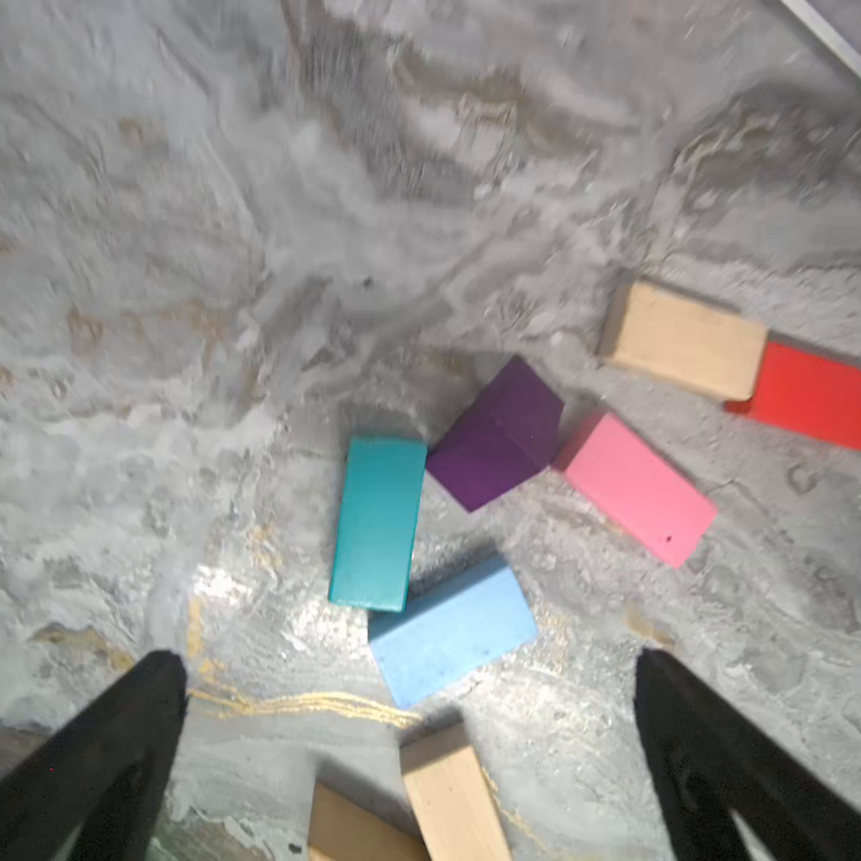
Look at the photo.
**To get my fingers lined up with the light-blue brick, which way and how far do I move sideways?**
Right 1.6cm

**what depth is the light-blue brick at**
18.5cm

